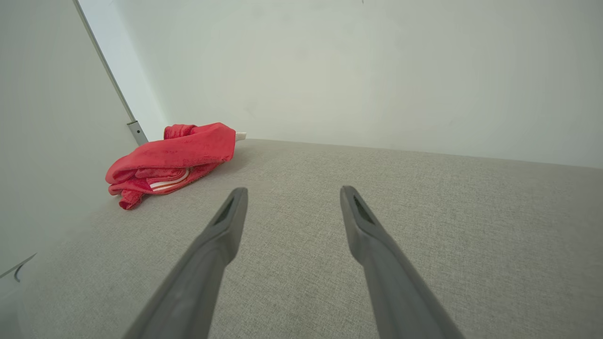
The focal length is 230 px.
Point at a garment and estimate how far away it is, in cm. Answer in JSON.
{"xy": [174, 157], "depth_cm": 36.4}
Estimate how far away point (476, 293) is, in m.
0.159
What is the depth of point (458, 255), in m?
0.186
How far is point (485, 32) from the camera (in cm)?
38.5
